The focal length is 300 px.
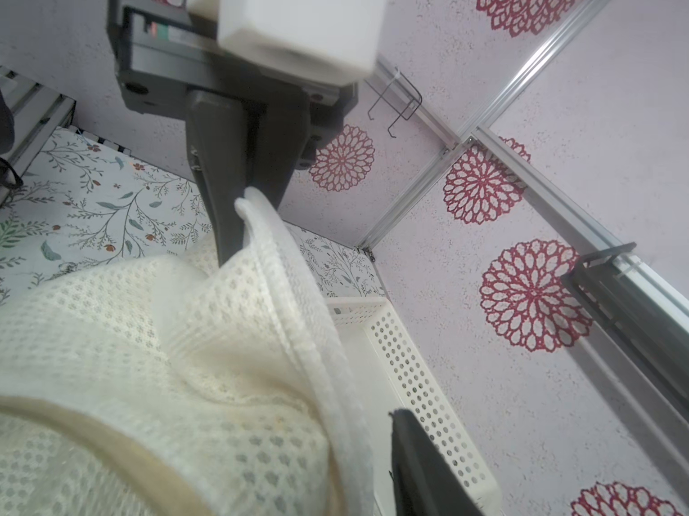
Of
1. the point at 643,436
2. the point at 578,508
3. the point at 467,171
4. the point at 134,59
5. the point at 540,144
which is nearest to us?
the point at 134,59

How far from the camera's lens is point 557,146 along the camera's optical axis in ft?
2.093

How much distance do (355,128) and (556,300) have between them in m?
0.532

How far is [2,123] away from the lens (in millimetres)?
252

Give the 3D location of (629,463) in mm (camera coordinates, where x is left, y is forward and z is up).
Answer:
(-428, 464, -288)

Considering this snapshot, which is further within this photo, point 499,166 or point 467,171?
point 467,171

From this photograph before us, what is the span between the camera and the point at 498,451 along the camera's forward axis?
0.587 metres

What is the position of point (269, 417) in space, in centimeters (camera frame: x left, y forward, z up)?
(2.0, 7.8, -3.9)

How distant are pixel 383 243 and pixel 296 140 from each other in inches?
32.03

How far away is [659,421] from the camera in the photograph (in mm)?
454

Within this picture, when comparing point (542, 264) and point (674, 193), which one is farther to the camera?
point (542, 264)

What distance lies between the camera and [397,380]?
1.907 ft

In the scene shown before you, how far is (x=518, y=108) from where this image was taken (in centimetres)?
71.7

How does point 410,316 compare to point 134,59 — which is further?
point 410,316

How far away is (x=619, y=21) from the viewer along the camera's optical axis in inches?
23.92

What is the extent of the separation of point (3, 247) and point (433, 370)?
748 millimetres

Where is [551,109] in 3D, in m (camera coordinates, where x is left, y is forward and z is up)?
(-0.449, 0.664, 0.301)

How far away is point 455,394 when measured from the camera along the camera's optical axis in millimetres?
672

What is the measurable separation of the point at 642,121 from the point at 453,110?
34.3 cm

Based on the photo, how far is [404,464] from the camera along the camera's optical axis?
0.246 feet

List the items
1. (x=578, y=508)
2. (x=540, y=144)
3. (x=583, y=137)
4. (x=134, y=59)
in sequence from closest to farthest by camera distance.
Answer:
(x=134, y=59) → (x=578, y=508) → (x=583, y=137) → (x=540, y=144)

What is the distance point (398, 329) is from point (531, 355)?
10.12 inches

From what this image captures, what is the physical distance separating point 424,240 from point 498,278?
0.218 meters
